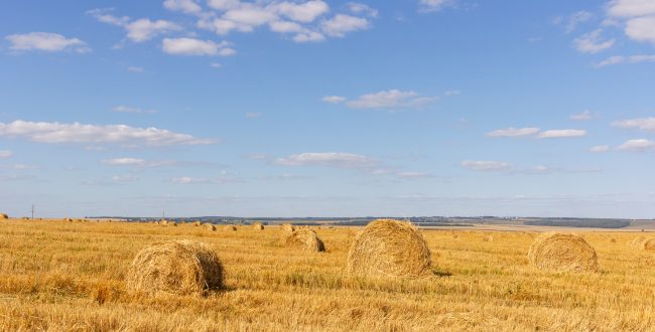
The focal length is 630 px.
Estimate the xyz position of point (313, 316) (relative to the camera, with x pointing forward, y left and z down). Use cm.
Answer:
(926, 20, 223)

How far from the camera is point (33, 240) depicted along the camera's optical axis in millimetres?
22062

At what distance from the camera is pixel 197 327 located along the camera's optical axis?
7691mm

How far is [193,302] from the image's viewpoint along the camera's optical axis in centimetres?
1042

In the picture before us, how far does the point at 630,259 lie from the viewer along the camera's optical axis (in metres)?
25.9

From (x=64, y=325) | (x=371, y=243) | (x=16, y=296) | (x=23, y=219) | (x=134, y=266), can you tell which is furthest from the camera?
(x=23, y=219)

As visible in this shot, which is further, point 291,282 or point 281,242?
point 281,242

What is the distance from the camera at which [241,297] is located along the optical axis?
10875 millimetres

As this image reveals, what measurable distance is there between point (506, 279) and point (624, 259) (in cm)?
1234

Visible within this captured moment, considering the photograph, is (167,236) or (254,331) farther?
(167,236)

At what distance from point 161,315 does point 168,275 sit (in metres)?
3.78

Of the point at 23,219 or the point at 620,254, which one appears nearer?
the point at 620,254

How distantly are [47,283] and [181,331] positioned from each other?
185 inches

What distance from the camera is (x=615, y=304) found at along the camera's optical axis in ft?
40.4

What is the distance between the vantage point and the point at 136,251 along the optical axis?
1977cm

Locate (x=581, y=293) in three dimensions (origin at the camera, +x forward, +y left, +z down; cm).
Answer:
(1366, -556, 278)

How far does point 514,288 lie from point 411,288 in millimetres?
2285

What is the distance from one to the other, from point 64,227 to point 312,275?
24.3 m

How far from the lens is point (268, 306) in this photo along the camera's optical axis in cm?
1013

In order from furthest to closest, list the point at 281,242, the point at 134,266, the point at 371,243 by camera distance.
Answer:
the point at 281,242, the point at 371,243, the point at 134,266

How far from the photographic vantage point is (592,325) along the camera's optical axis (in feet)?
31.6

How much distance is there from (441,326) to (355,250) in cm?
882

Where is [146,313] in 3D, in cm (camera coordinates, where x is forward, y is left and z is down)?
(856, 248, 202)
